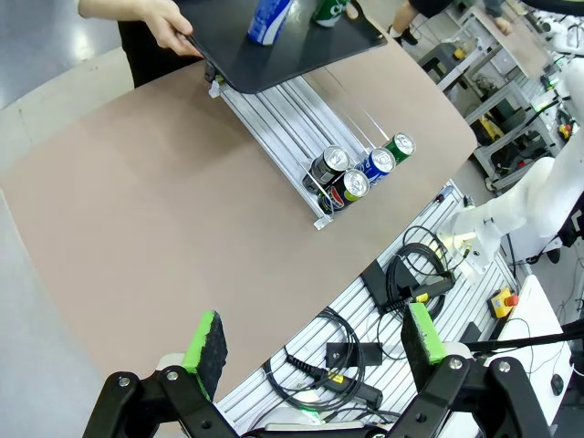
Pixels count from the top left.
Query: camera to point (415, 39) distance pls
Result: ~246.9cm
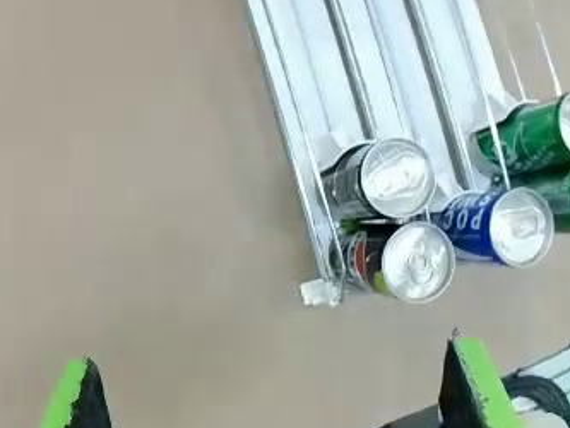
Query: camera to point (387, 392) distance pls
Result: ~51.8cm
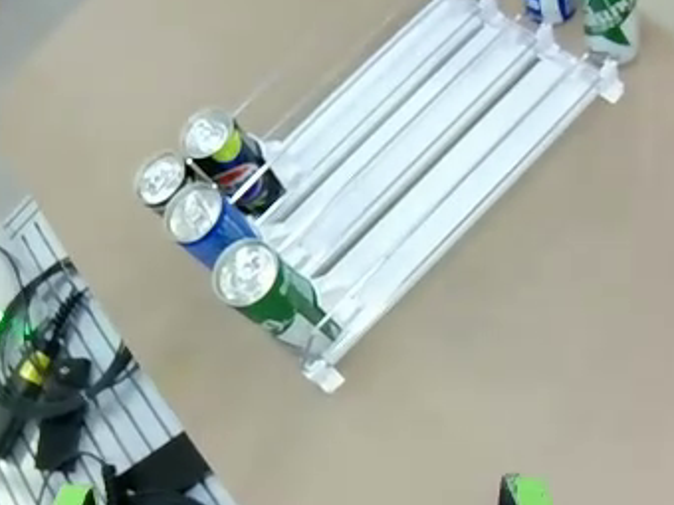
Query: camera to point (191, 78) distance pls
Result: ~82.5cm
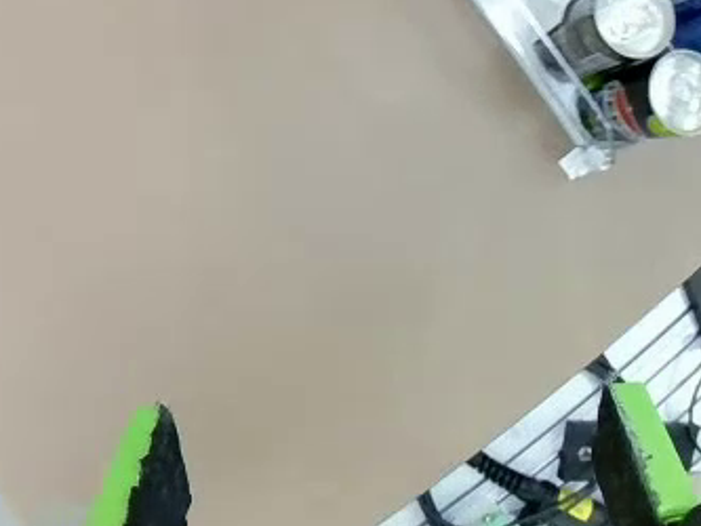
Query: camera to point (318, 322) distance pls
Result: ~53.7cm
